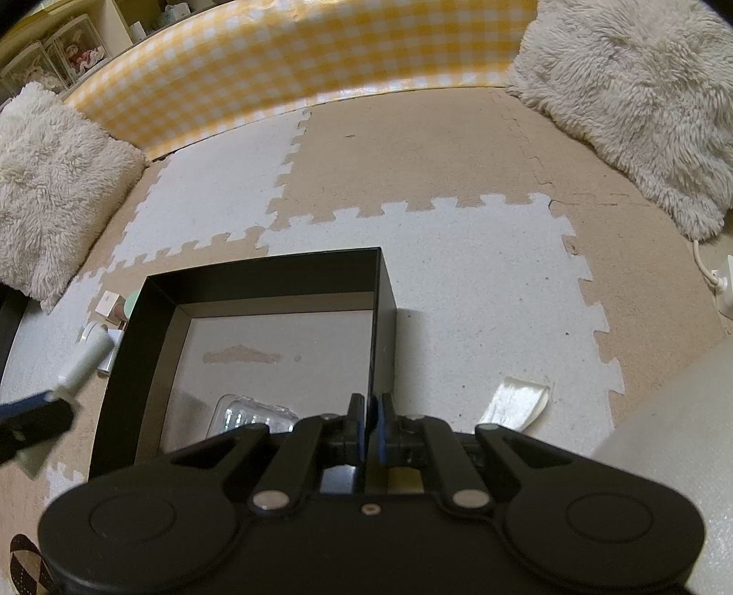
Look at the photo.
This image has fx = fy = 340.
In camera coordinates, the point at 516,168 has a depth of 31.4 centimeters.
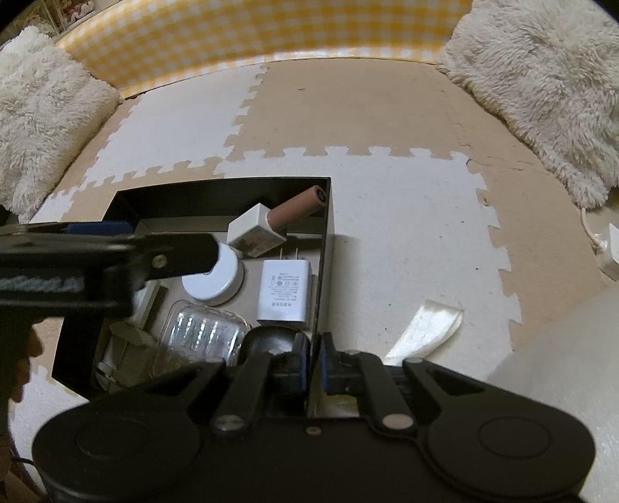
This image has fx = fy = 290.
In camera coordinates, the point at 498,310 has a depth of 20.4 centimeters.
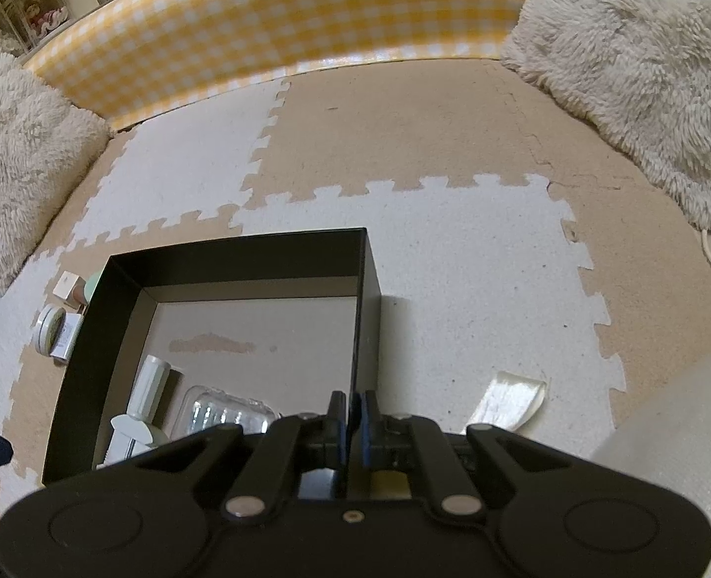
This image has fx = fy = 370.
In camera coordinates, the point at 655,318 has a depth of 20.5 centimeters.
